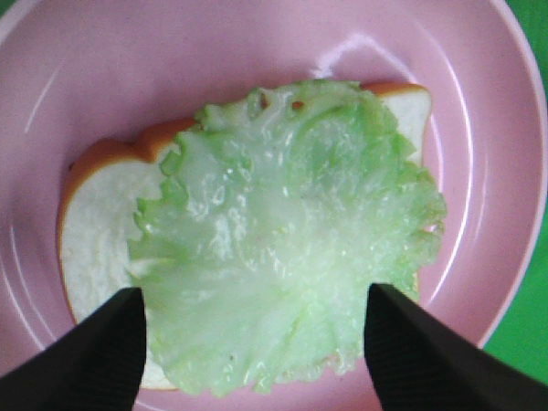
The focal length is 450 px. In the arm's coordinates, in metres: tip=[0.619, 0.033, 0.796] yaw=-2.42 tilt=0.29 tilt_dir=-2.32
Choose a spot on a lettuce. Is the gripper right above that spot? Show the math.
Lettuce: pixel (293, 205)
Where the gripper would land: (223, 261)
Offset right in the image ≈ 0.023 m
Offset up in the image ≈ 0.018 m
Image right, in the arm's axes = (cos(yaw), sin(yaw)) = (cos(-2.42), sin(-2.42)) = (-0.751, -0.661)
Image up, in the arm's axes = (-sin(yaw), cos(yaw)) = (0.661, -0.751)
Move = offset right · image right + offset up · image up = 0.023 · (-0.751, -0.661) + 0.018 · (0.661, -0.751) = (-0.005, -0.029) m
Target = tip + move = (0.619, 0.033) + (-0.005, -0.029) = (0.614, 0.004) m
Length of the move = √((-0.005)² + (-0.029)²) = 0.029 m
Lined up (within 0.02 m)? 0.029 ≥ 0.02, so no
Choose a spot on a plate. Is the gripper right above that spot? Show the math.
Plate: pixel (69, 73)
Where the gripper would land: (223, 261)
Offset right in the image ≈ -0.042 m
Offset up in the image ≈ 0.060 m
Image right, in the arm's axes = (cos(yaw), sin(yaw)) = (cos(-2.42), sin(-2.42)) = (-0.751, -0.661)
Image up, in the arm's axes = (-sin(yaw), cos(yaw)) = (0.661, -0.751)
Move = offset right · image right + offset up · image up = -0.042 · (-0.751, -0.661) + 0.060 · (0.661, -0.751) = (0.071, -0.017) m
Target = tip + move = (0.619, 0.033) + (0.071, -0.017) = (0.690, 0.016) m
Length of the move = √(0.071² + (-0.017)²) = 0.073 m
Lined up (within 0.02 m)? 0.073 ≥ 0.02, so no
